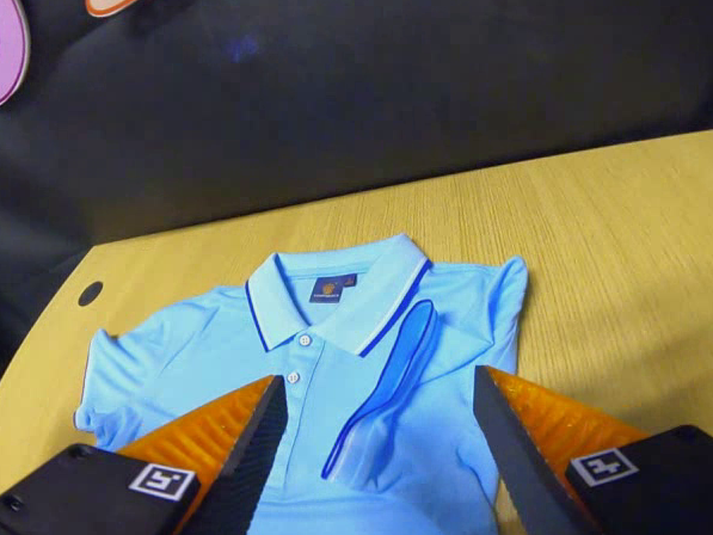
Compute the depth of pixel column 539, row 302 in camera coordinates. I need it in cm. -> ~25.6 centimetres
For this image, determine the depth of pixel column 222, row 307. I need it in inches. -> ~14.2 inches
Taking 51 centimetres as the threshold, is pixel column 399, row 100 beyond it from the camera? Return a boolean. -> false
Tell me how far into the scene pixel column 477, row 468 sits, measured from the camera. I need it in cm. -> ~18.1 centimetres
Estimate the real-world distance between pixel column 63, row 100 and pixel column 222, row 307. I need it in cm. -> ~34.5 centimetres
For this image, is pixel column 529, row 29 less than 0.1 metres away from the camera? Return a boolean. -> false
